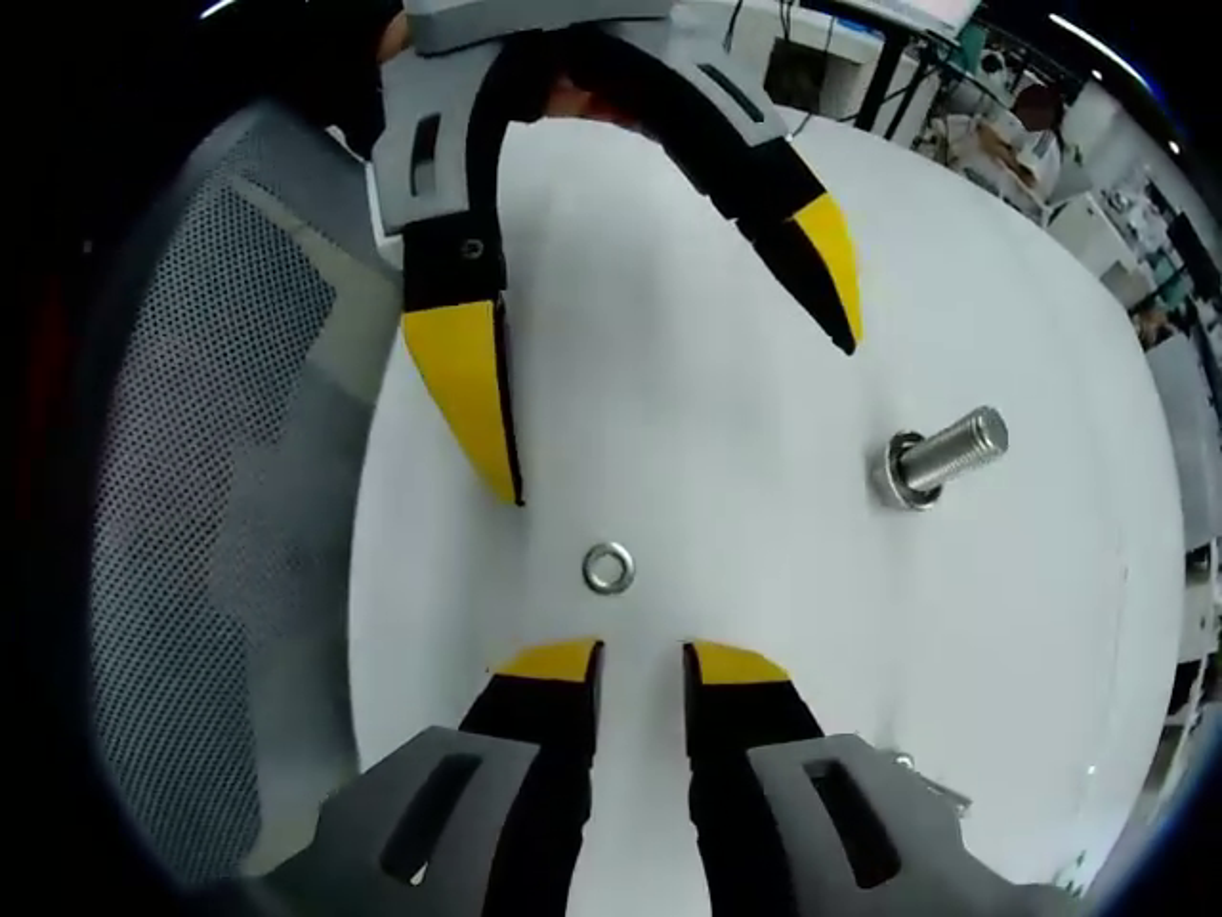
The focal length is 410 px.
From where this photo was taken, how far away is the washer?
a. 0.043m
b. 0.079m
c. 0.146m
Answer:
c.
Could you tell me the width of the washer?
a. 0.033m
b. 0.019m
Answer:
b.
